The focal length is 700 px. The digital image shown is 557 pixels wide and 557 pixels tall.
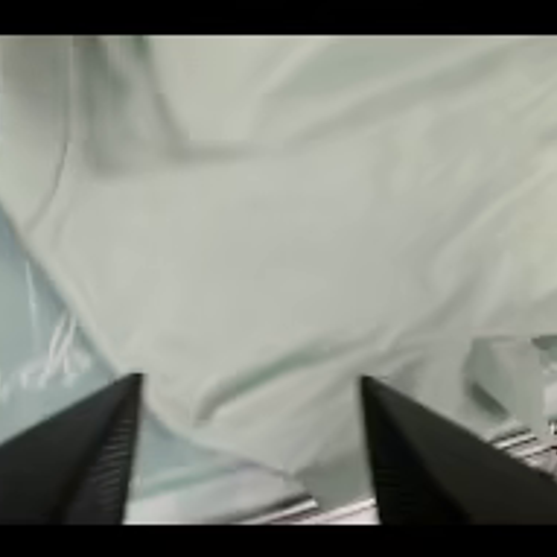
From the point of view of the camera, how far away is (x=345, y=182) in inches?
12.07

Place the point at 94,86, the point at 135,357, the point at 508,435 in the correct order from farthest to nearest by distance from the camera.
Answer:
the point at 508,435 → the point at 135,357 → the point at 94,86

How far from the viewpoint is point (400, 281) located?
0.365 meters

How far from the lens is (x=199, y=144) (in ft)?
0.870

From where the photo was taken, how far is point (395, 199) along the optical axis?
0.326 meters

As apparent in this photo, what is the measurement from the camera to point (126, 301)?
301mm

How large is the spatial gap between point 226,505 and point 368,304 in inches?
6.80

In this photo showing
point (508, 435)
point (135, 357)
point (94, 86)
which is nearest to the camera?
point (94, 86)

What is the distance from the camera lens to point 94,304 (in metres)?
0.295

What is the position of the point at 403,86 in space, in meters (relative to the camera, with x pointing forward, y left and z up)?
(0.286, -0.051, 0.078)

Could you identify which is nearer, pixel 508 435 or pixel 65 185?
pixel 65 185

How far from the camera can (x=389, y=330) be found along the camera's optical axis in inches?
15.30

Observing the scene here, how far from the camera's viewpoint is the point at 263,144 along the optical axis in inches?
10.90

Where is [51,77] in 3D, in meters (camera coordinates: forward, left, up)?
(0.227, 0.074, 0.066)

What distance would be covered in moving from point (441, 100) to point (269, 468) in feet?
0.809

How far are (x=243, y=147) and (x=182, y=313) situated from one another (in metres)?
0.086

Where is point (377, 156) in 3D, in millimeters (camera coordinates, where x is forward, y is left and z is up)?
(304, -43, 53)

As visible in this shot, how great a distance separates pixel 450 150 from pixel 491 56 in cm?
4.4

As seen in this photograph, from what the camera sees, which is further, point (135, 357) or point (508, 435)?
point (508, 435)

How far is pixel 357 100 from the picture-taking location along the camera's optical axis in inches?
11.03

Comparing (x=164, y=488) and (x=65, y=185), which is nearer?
(x=65, y=185)

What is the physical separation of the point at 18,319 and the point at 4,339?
1.2 cm

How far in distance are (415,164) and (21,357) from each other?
193 millimetres
